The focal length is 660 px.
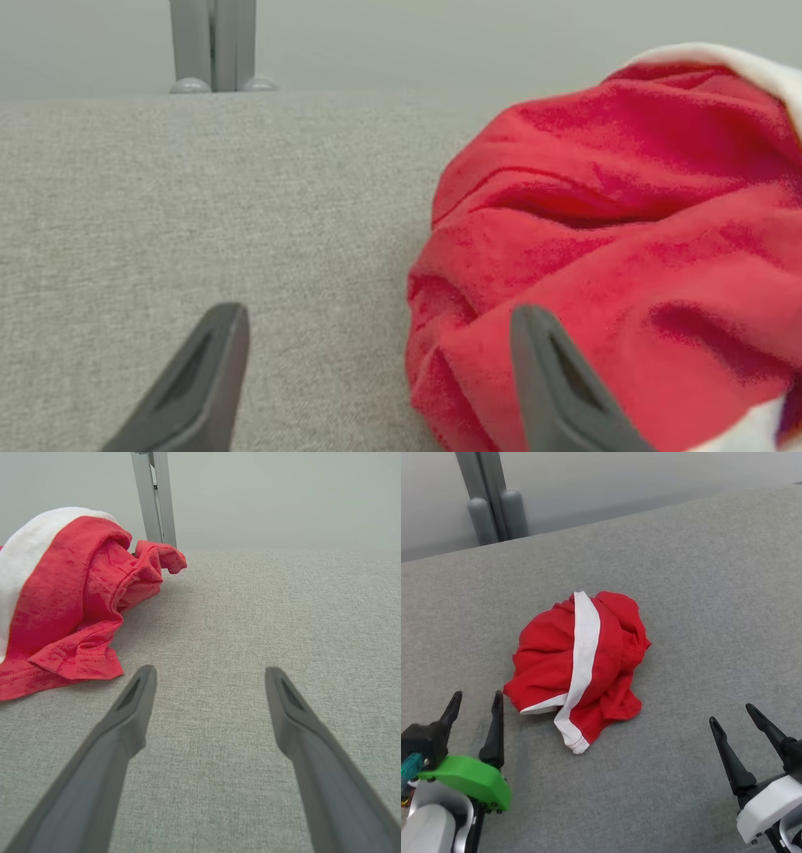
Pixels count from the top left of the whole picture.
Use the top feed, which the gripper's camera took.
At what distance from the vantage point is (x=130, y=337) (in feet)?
0.602

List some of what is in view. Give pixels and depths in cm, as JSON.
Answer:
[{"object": "garment", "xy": [656, 259], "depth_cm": 13.5}]

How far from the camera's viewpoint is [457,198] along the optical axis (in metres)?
0.181

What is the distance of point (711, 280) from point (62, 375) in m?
0.159

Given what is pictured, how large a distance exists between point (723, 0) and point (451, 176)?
76.3cm

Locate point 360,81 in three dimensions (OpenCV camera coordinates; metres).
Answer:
(-0.042, -0.146, 0.688)

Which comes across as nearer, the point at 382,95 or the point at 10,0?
the point at 382,95

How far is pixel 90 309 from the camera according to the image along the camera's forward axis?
0.190 meters

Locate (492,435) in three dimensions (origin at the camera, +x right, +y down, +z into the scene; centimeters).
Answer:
(1.8, 4.2, 12.9)

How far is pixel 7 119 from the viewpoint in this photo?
0.940 feet

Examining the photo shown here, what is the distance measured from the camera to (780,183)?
6.02 inches

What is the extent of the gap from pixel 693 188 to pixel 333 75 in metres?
0.550

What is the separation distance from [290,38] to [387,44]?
0.324 ft

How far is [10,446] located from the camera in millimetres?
149

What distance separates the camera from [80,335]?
0.595 feet

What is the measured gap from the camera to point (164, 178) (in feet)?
0.836

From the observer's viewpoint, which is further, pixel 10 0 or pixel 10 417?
pixel 10 0

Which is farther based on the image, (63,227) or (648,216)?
(63,227)
